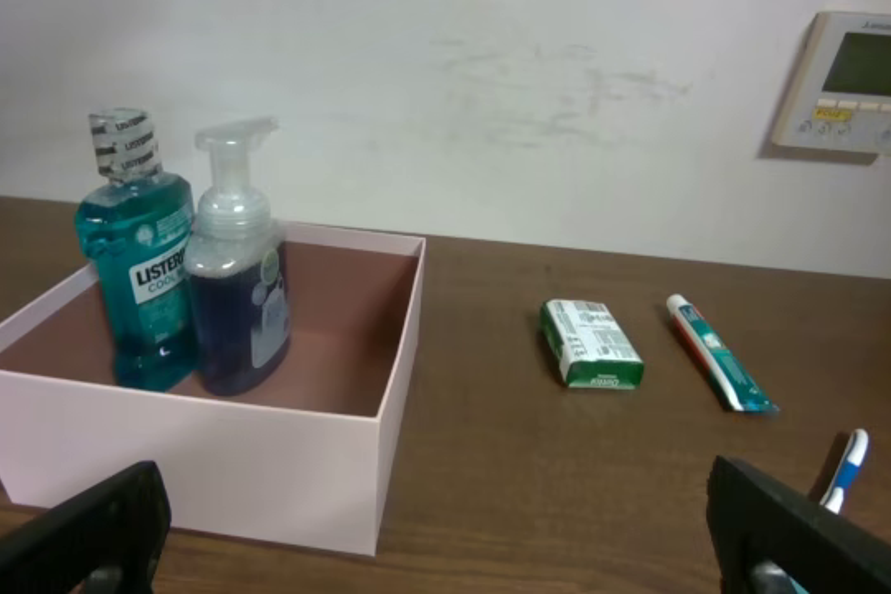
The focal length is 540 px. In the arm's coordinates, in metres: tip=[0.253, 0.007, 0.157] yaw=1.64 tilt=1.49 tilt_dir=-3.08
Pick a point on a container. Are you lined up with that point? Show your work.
Container: at (198, 449)
Spot straight below the gripper: below the image
Offset right in the image ≈ -0.091 m
Offset up in the image ≈ 0.105 m
Image right, in the arm's axes = (cos(yaw), sin(yaw)) = (cos(1.64), sin(1.64)) = (-0.069, 0.998)
Image up, in the arm's axes = (-sin(yaw), cos(yaw)) = (-0.998, -0.069)
Move = offset right · image right + offset up · image up = -0.091 · (-0.069, 0.998) + 0.105 · (-0.998, -0.069) = (-0.099, -0.098) m
Target = tip + move = (0.253, 0.007) + (-0.099, -0.098) = (0.154, -0.091) m
Distance to move = √((-0.099)² + (-0.098)²) = 0.139 m
Lined up (within 0.02 m)? 0.139 ≥ 0.02, so no
